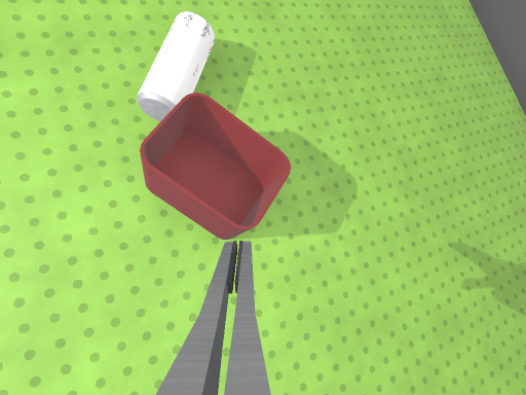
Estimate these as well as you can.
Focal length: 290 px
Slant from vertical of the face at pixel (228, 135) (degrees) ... 0°
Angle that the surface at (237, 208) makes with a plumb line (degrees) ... 90°
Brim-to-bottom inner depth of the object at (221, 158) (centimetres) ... 8.3 centimetres
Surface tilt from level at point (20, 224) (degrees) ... 0°
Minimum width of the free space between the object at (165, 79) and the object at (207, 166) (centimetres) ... 0.7 centimetres
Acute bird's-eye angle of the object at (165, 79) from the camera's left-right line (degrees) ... 75°
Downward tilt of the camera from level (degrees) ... 66°
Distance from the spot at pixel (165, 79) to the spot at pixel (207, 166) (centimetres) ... 10.7 centimetres
